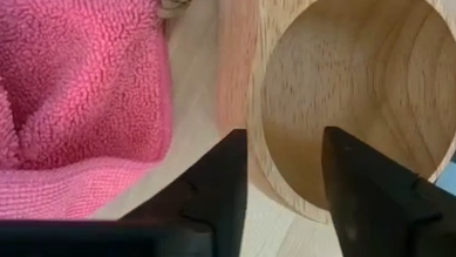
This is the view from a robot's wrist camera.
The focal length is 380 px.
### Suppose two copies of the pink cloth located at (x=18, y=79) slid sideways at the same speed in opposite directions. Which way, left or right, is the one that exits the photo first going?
left

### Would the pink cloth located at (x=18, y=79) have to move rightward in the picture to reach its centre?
yes

